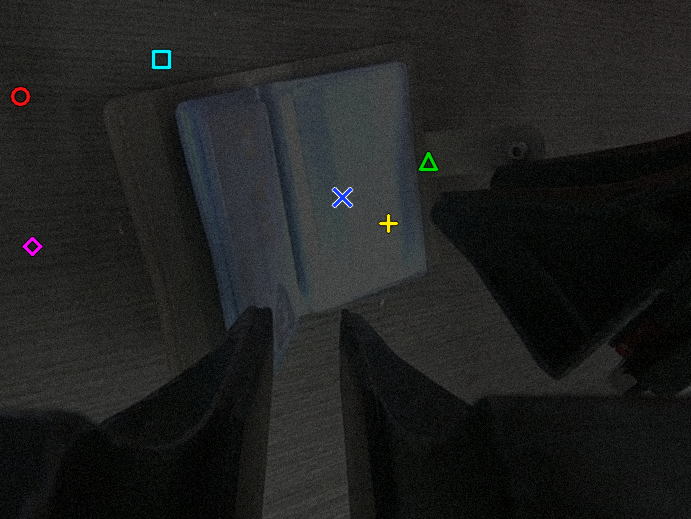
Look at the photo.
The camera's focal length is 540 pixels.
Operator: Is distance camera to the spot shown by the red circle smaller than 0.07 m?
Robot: no
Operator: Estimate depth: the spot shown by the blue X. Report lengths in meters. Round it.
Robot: 0.22
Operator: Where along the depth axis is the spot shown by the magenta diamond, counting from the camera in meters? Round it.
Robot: 0.17
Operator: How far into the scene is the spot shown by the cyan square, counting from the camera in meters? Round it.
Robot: 0.18
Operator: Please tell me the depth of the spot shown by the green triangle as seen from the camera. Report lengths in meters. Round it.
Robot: 0.26
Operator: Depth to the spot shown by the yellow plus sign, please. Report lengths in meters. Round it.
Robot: 0.24
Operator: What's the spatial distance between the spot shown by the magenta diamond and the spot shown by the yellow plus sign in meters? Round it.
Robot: 0.14
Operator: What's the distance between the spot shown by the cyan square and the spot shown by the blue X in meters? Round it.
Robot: 0.09
